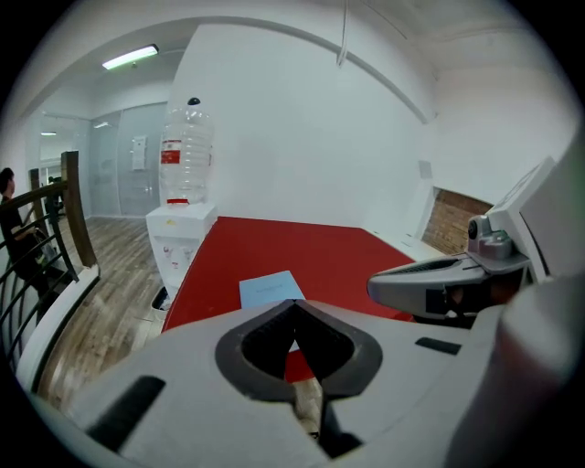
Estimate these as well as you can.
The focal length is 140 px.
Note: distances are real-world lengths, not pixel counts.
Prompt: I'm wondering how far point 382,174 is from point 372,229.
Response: 52.8cm.

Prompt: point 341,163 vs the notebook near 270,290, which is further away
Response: Point 341,163.

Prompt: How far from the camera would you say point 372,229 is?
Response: 123.6cm.

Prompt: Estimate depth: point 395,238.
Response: 114.0cm.

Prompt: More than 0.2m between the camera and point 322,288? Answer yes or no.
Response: Yes.

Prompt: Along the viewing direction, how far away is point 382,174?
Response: 103.3cm.

